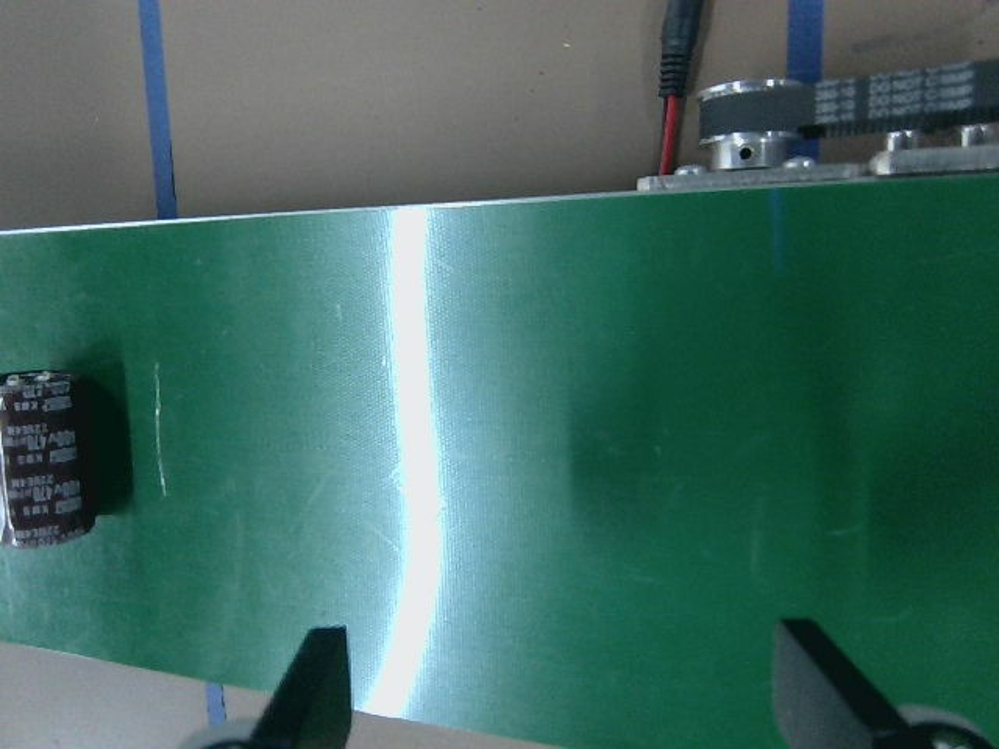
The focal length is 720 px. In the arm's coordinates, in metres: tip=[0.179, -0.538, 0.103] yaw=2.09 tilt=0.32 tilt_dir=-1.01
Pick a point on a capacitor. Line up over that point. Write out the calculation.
Capacitor: pixel (47, 507)
Spot straight below the gripper: (592, 577)
Offset right in the picture ≈ -0.168 m
Offset up in the picture ≈ 0.013 m
Picture right, in the arm's axes = (cos(yaw), sin(yaw)) = (cos(2.09), sin(2.09)) = (-0.496, 0.868)
Picture up, in the arm's axes = (-sin(yaw), cos(yaw)) = (-0.868, -0.496)
Move = offset right · picture right + offset up · picture up = -0.168 · (-0.496, 0.868) + 0.013 · (-0.868, -0.496) = (0.072, -0.152) m
Target = tip + move = (0.179, -0.538) + (0.072, -0.152) = (0.251, -0.690) m
Distance to move = √(0.072² + (-0.152)²) = 0.168 m
Already lined up (within 0.02 m)? 0.168 ≥ 0.02, so no
